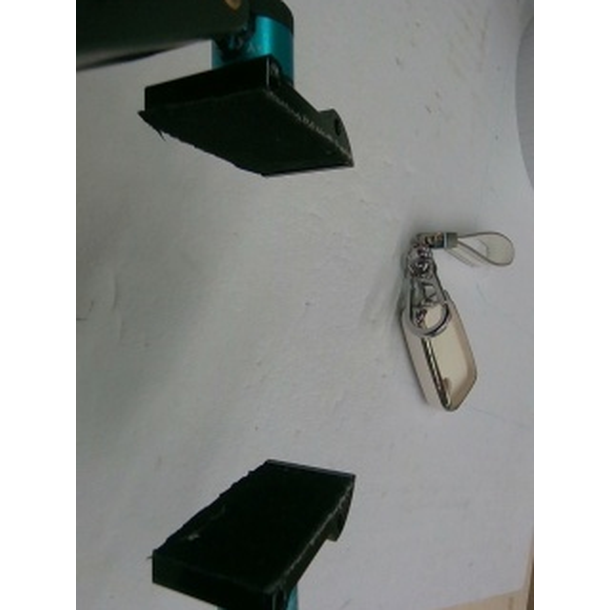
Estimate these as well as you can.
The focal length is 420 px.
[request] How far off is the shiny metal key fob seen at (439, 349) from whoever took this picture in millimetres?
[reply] 223
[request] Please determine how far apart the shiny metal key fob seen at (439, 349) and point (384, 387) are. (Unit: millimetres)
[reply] 39
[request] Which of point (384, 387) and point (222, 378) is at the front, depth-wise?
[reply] point (222, 378)
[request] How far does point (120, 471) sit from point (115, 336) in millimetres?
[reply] 41
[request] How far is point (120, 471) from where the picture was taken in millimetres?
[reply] 126
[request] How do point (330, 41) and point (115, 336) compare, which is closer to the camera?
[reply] point (115, 336)
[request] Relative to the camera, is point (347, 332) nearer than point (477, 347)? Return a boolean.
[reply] True
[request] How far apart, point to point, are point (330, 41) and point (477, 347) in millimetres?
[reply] 203
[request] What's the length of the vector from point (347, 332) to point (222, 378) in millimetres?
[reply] 66
